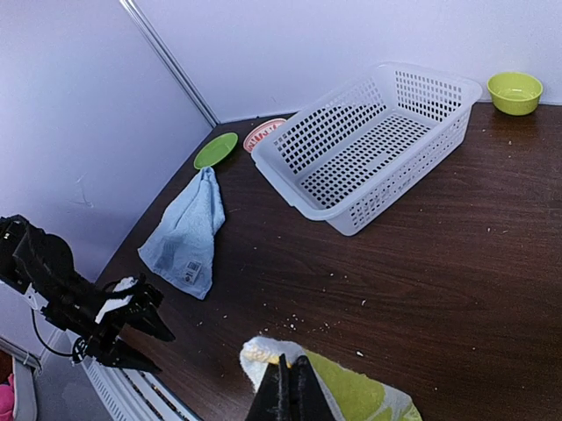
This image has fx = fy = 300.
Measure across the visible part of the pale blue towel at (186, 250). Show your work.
True span: about 21.3 cm
Endpoints: (166, 281), (222, 199)
Apparent span = sqrt((222 - 166)^2 + (281 - 199)^2) = 99 px
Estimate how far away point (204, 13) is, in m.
0.68
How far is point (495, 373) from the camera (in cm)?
22.6
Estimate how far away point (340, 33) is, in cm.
57.2
